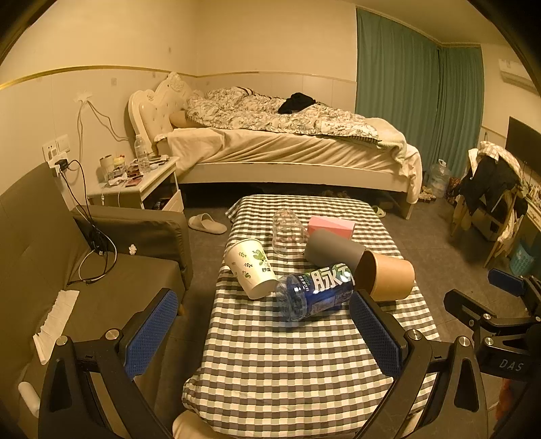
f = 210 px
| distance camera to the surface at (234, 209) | 25.2 inches. |
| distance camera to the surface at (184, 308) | 33.2 inches. |
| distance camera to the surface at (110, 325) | 17.5 inches. |
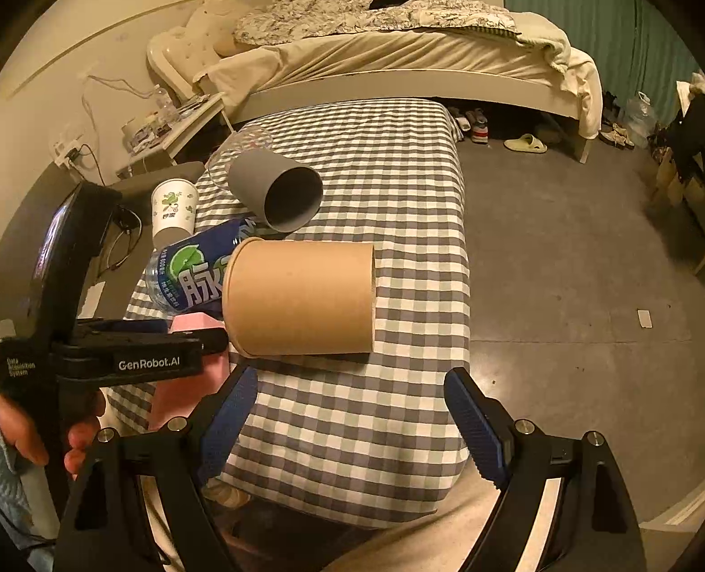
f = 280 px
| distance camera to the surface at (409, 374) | 7.5 inches. |
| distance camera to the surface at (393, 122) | 14.7 inches. |
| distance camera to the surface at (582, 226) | 32.0 inches. |
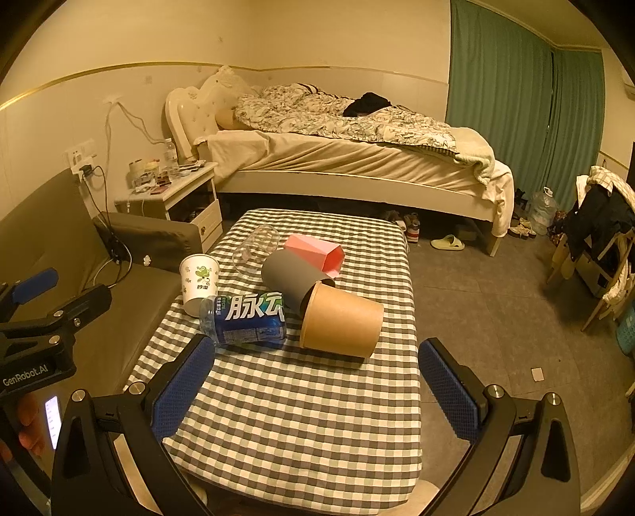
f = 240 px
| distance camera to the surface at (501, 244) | 59.0 inches. |
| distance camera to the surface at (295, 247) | 16.4 inches. |
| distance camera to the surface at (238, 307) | 11.4 inches. |
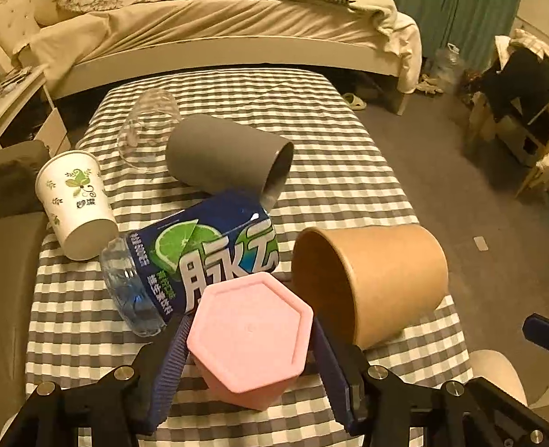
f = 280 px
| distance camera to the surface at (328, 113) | 14.9 inches. |
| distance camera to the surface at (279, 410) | 6.3 inches. |
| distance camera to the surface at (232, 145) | 8.4 inches. |
